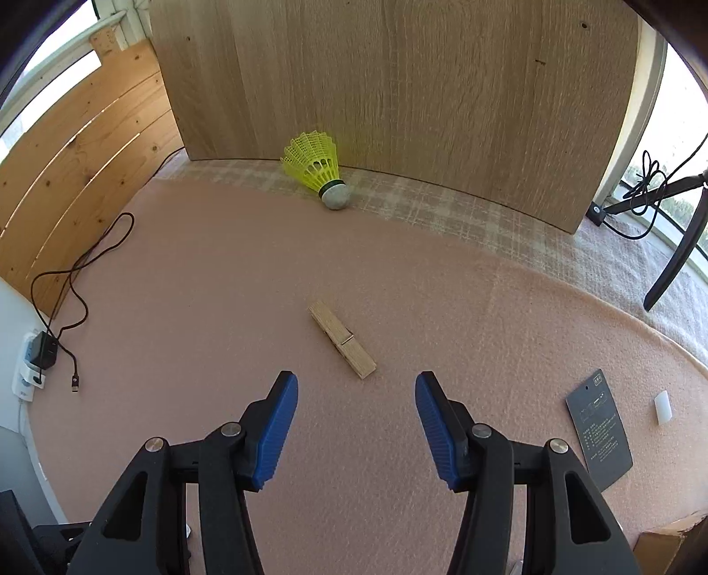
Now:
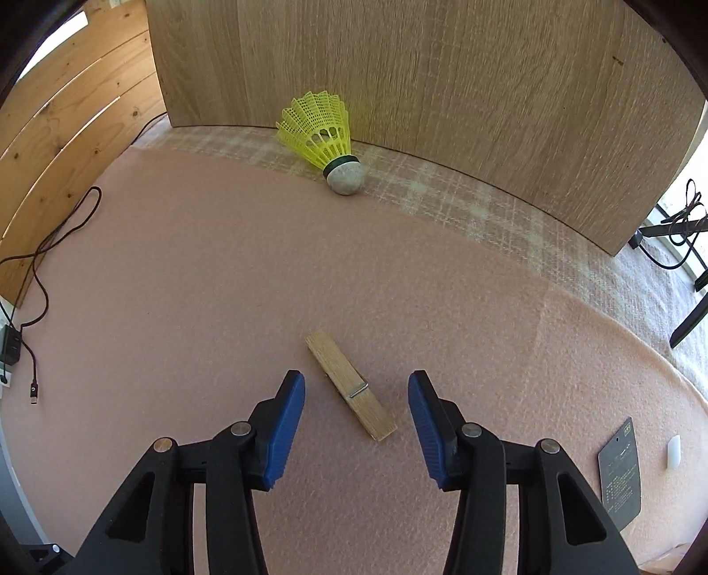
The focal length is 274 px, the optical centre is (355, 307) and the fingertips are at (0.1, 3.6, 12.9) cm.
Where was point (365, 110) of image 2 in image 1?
[348, 141]
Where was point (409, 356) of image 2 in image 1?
[385, 318]
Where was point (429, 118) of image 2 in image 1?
[396, 143]
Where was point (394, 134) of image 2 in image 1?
[372, 158]
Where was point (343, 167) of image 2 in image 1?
[332, 189]
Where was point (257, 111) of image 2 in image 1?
[264, 147]
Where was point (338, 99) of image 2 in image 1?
[326, 136]
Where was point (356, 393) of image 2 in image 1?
[345, 341]
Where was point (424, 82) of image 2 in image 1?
[389, 114]
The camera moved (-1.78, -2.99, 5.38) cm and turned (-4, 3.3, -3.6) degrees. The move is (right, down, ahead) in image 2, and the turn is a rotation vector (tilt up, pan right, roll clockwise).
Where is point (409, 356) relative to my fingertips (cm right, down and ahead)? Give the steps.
Same point in image 1: (385, 318)
Lens distortion: small
Corrected for the turn = (385, 318) rotated by (4, -3.3, 3.6) degrees = (369, 300)
Parallax in y = 300 - 356 = -56 px
Pixels from centre = 300 - 307 = -7 px
Depth = (focal length * move down - pixels from centre * move ahead) / parallax = (274 * (-2.99) - (-7) * 5.38) / (-56) = (-819.26 - (-37.66)) / (-56) = -781.6 / (-56) = 14.0 cm
Right of the camera = (x - centre x) * depth / focal length = (409 - 355) * 14.0 / 274 = 2.8 cm
Down from the camera = (y - centre y) * depth / focal length = (356 - 307) * 14.0 / 274 = 2.5 cm
From the fingertips = (right, down, depth) - fingertips = (2.8, 2.5, 14.0) - (0.1, 3.6, 12.9) = (2.7, -1.1, 1.1) cm
Between the fingers? maybe
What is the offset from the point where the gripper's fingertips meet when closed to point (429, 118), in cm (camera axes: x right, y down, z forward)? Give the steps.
Same point in image 1: (396, 143)
Lens distortion: too large to triangulate
Estimated depth: about 16.4 cm
Right of the camera: about 5.5 cm
Down from the camera: about -14.1 cm
From the fingertips = (right, down, depth) - fingertips = (5.5, -14.1, 16.4) - (0.1, 3.6, 12.9) = (5.4, -17.7, 3.5) cm
Between the fingers? no
